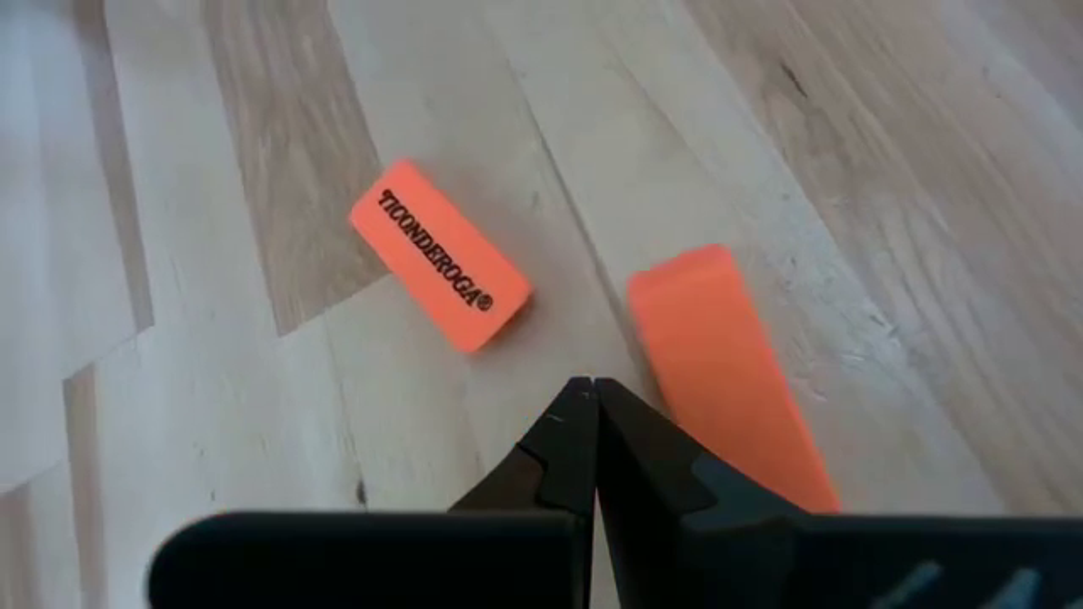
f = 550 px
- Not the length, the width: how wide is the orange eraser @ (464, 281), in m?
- 0.020 m
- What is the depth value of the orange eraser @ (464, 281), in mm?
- 122 mm
